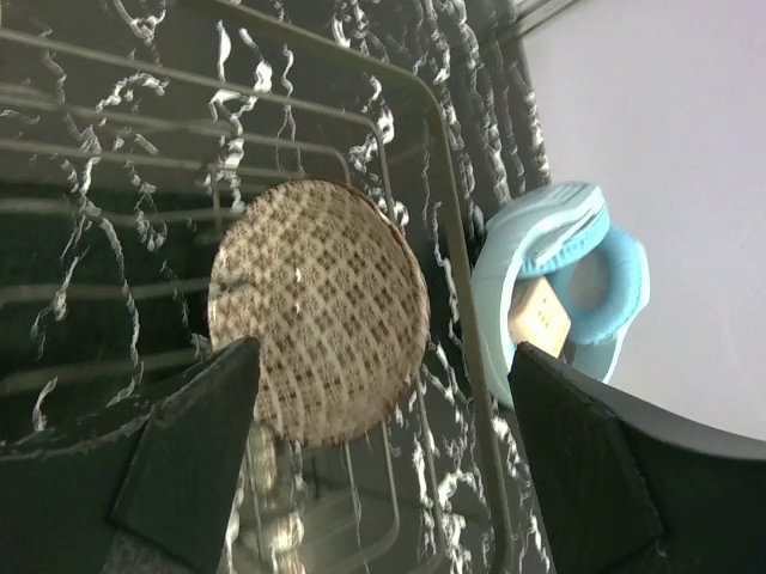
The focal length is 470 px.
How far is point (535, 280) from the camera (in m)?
0.389
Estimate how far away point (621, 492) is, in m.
0.078
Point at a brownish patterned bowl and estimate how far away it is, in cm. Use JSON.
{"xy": [317, 278], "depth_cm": 23.5}
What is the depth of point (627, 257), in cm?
41.8
